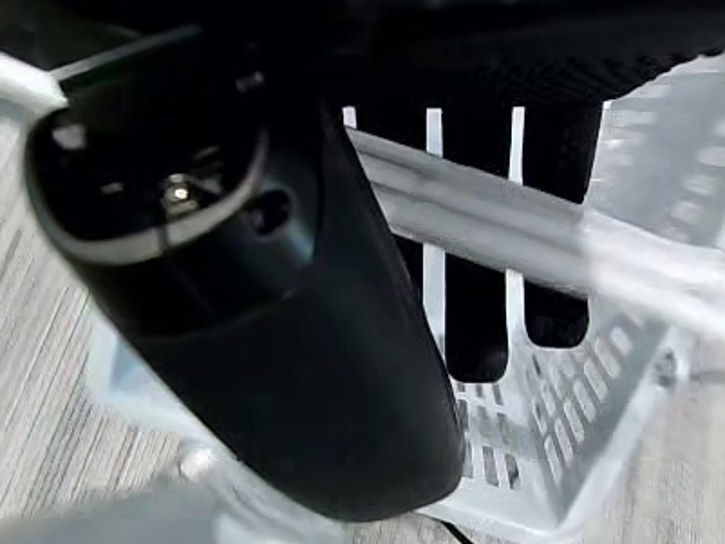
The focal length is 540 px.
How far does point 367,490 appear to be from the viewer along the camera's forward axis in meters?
0.087

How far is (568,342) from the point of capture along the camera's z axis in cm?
13.3

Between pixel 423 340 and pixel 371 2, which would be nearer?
pixel 371 2

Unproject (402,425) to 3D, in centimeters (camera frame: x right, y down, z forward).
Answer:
(0.6, 2.3, 8.1)

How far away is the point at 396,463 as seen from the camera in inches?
3.34

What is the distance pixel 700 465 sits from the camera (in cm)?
58.6

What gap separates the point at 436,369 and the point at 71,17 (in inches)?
2.50

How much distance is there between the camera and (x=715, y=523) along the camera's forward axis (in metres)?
0.564

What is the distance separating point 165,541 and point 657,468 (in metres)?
0.558

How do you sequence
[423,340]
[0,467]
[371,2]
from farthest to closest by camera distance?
1. [0,467]
2. [423,340]
3. [371,2]

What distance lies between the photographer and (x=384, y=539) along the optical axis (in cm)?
59.8

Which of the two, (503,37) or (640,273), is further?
(640,273)

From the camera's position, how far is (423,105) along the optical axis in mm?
70

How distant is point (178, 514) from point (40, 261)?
601 millimetres

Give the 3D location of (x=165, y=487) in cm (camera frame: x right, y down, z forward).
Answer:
(-8.6, 9.6, 25.7)

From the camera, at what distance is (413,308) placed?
0.078 metres

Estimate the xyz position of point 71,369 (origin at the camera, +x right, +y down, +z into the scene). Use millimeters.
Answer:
(-338, 115, 695)

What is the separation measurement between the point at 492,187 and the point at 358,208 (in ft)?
0.167

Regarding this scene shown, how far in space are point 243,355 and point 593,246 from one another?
80mm

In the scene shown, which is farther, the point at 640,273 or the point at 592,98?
the point at 640,273

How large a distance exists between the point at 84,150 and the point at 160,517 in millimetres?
227

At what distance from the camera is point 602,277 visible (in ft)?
0.373

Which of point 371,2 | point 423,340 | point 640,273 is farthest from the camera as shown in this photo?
point 640,273
